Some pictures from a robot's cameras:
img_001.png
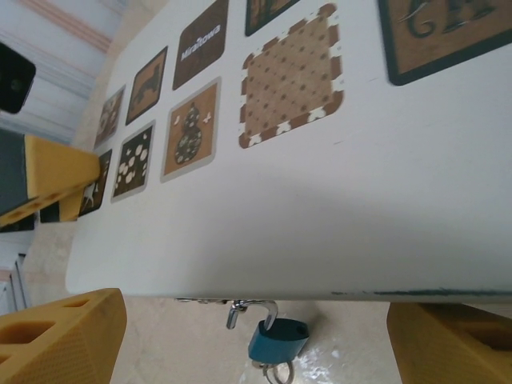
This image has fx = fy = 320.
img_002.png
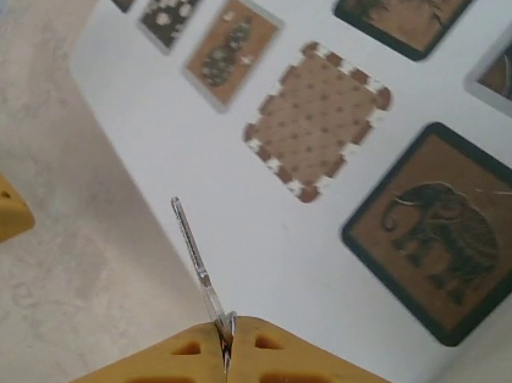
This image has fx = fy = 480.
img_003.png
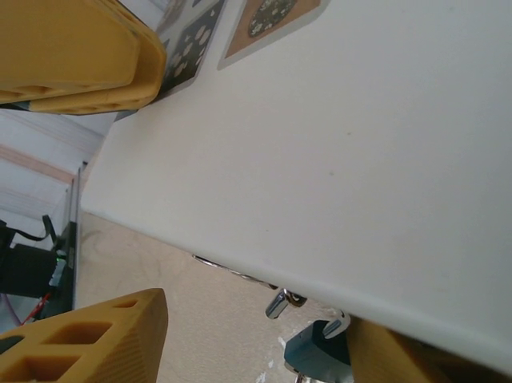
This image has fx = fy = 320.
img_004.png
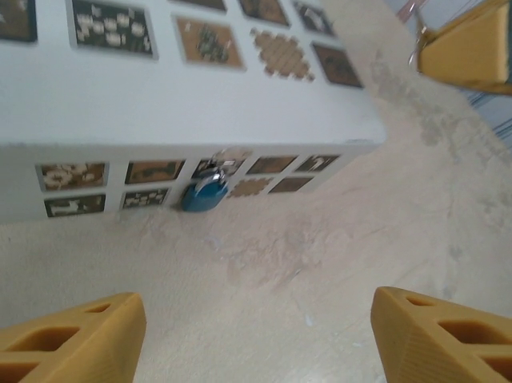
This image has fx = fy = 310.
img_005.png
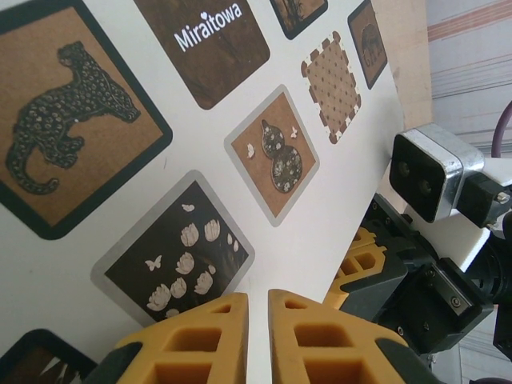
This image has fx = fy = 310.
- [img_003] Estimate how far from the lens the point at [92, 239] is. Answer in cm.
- 40.7 centimetres
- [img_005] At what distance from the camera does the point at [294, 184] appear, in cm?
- 12.4 centimetres
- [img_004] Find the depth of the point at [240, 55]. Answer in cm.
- 18.4 centimetres
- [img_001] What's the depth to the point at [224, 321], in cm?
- 20.7 centimetres
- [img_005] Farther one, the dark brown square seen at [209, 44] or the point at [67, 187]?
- The dark brown square seen at [209, 44]
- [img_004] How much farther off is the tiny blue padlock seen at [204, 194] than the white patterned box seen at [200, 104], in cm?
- 3.9 centimetres
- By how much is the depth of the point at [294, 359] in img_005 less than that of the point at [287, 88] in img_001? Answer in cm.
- 4.3 centimetres
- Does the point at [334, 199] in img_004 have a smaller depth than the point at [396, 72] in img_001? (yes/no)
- No
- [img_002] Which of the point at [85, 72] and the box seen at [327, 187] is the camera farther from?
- The point at [85, 72]
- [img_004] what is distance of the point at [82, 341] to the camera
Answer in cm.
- 6.5 centimetres
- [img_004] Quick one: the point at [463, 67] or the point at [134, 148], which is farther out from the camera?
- The point at [463, 67]
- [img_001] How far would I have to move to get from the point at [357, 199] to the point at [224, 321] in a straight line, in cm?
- 16.4 centimetres
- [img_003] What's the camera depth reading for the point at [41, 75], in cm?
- 8.3 centimetres
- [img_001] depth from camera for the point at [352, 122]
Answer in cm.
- 8.0 centimetres
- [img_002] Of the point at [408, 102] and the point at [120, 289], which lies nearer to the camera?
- The point at [408, 102]
